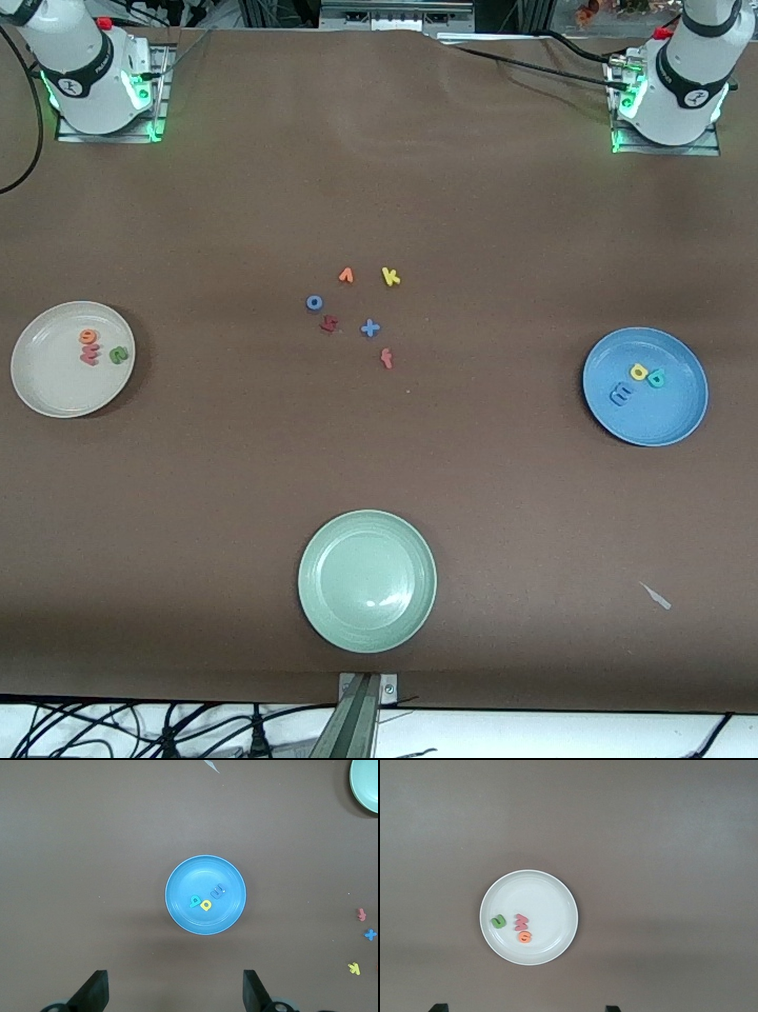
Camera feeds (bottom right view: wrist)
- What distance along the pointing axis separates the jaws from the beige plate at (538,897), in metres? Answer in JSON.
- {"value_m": 0.392}
